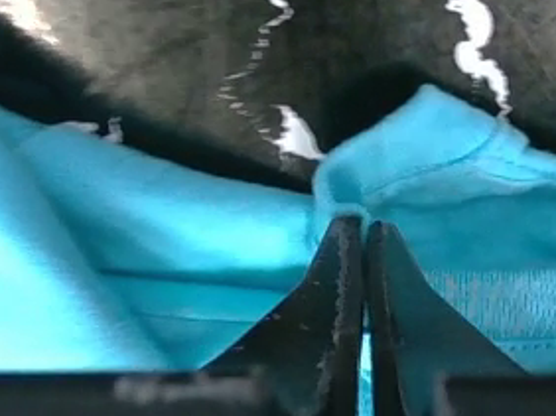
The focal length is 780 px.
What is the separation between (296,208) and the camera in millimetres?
153

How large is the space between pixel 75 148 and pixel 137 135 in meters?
0.01

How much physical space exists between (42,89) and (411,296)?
7.9 centimetres

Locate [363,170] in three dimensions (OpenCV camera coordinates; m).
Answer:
(0.017, -0.007, 0.148)

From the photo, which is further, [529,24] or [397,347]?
[529,24]

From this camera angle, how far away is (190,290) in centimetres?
15.6

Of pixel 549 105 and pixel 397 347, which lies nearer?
pixel 397 347

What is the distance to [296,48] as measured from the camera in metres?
0.14

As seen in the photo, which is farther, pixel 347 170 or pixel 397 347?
pixel 347 170

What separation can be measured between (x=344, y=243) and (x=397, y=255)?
0.035ft

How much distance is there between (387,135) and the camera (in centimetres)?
14.6

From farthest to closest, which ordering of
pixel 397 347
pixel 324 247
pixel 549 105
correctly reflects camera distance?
1. pixel 549 105
2. pixel 324 247
3. pixel 397 347

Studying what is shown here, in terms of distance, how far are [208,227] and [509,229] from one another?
60mm

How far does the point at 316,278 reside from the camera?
0.11 m

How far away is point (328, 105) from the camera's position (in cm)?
14.7

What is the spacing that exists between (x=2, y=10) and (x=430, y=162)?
8.1 centimetres

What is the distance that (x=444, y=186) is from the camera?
0.15 m

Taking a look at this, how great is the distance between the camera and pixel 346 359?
8.7cm

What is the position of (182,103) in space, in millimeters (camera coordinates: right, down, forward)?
(-17, -20, 146)

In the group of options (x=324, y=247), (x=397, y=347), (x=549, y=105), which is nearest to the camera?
(x=397, y=347)

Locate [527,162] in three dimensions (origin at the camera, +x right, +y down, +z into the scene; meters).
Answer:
(0.050, -0.009, 0.150)

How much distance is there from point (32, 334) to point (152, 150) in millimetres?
39

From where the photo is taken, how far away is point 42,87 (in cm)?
14.3
